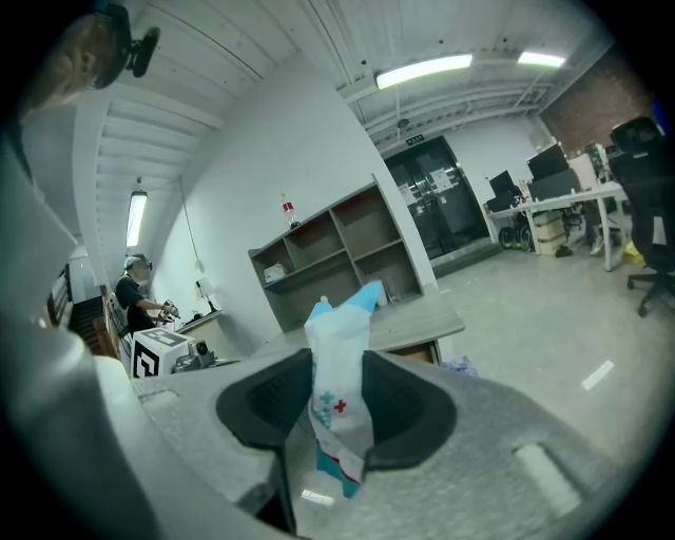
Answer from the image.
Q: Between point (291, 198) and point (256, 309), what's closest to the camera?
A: Point (291, 198)
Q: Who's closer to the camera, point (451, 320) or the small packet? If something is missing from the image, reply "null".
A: The small packet
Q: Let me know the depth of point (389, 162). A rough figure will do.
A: 298 cm
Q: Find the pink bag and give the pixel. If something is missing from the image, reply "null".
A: null
